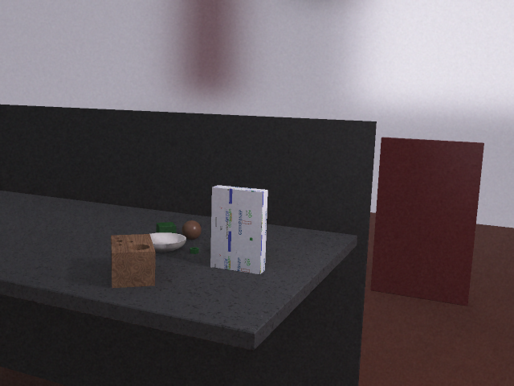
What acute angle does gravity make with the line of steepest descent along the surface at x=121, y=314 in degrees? approx. 0 deg
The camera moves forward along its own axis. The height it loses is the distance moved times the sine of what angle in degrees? approx. 10 deg
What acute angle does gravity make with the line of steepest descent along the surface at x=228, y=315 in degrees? approx. 90 deg
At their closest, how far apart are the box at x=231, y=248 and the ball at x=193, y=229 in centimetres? approx. 18.5 centimeters
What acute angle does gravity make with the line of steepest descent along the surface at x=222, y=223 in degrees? approx. 0 deg
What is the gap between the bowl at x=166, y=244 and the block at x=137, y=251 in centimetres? approx. 7.0 centimeters
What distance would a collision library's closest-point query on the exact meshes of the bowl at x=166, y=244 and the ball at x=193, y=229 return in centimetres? approx. 3.5 centimeters
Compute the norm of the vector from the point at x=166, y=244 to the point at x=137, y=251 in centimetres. approx. 20.9 centimeters
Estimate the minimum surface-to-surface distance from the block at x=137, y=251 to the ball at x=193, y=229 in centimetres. approx. 20.4 centimeters
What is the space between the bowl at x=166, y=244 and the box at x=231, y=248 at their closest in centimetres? approx. 11.0 centimeters
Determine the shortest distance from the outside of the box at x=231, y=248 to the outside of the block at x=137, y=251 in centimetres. approx. 12.2 centimeters
